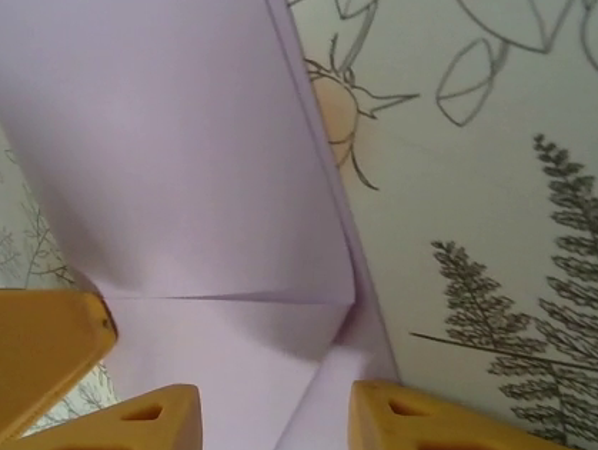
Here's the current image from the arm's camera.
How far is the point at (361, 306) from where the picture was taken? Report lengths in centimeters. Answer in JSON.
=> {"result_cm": 8.9}
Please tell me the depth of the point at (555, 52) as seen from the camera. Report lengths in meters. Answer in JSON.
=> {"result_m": 0.059}
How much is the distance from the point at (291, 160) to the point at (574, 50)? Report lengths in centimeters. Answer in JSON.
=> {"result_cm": 4.2}
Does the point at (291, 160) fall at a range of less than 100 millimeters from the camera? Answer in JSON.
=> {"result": true}
